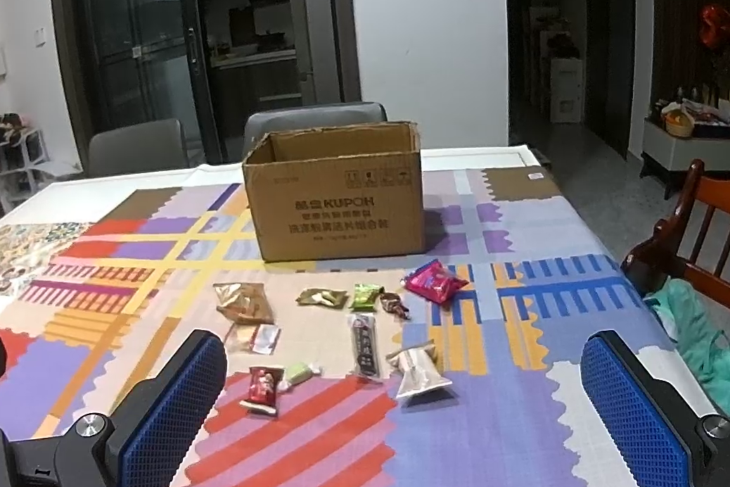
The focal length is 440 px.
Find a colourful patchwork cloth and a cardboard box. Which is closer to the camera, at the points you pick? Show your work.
Colourful patchwork cloth: pixel (501, 464), depth ≈ 29.7 cm
Cardboard box: pixel (340, 191), depth ≈ 54.8 cm
Depths: 29.7 < 54.8
Closer to the camera: colourful patchwork cloth
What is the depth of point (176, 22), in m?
1.677
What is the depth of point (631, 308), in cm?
44.6
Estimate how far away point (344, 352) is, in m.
0.435
